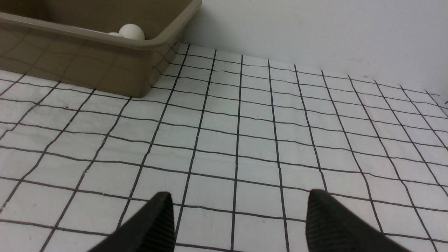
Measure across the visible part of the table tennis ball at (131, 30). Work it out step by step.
Actual span ≈ 3.6 cm
Endpoints: (120, 29), (143, 33)
Apparent span = √((143 − 120)² + (33 − 29)²) = 23 px
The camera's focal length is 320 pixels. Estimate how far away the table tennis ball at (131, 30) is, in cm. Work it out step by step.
Depth = focal length × actual span ÷ apparent span = 320 × 3.6 ÷ 23 = 50.1 cm
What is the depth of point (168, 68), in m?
0.500
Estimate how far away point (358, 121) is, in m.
0.457
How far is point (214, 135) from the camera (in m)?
0.380
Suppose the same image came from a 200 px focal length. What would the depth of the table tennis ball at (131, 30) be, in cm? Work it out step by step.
Depth = focal length × actual span ÷ apparent span = 200 × 3.6 ÷ 23 = 31.3 cm
